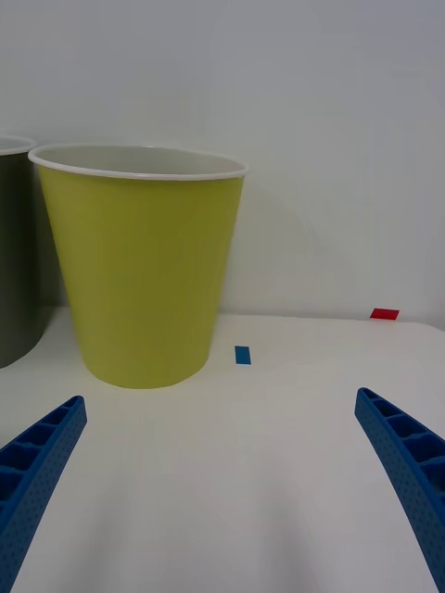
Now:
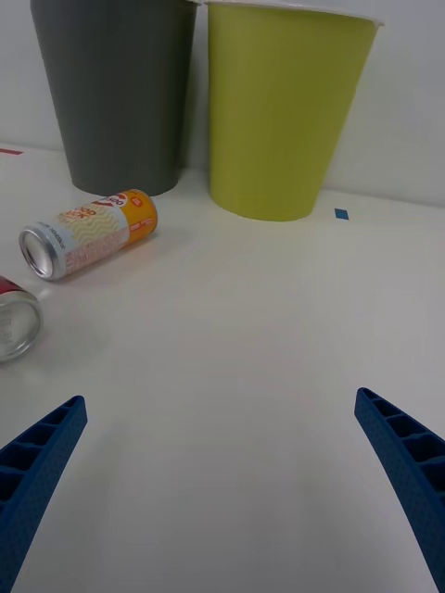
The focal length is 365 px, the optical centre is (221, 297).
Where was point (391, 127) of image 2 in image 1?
[284, 247]
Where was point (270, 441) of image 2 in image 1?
out of view
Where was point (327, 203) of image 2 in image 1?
[226, 337]
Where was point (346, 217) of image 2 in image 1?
[247, 359]
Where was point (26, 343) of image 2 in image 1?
out of view
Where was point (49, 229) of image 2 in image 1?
out of view
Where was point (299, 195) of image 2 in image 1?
[187, 353]
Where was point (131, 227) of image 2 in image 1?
out of view
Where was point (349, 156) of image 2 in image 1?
[244, 278]
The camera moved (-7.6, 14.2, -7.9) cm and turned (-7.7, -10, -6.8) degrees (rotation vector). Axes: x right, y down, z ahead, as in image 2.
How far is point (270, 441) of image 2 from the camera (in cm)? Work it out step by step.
In image 1: out of view, so can't triangulate
Depth by eye ≈ 22.4 cm
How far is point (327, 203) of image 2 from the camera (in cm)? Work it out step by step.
In image 1: (226, 337)
Lens distortion: small
Corrected for the turn = (226, 337) rotated by (7.7, 10, 6.8) degrees = (288, 292)
Disparity in y = 292 - 203 = 89 px
Pixels from centre = 292 - 297 = -5 px
Depth = (focal length · move down - pixels from centre · move ahead) / disparity = (365 · 14.2 - (-5) · (-7.9)) / 89 = (5183 - 39.5) / 89 = 5143.5 / 89 = 57.8 cm
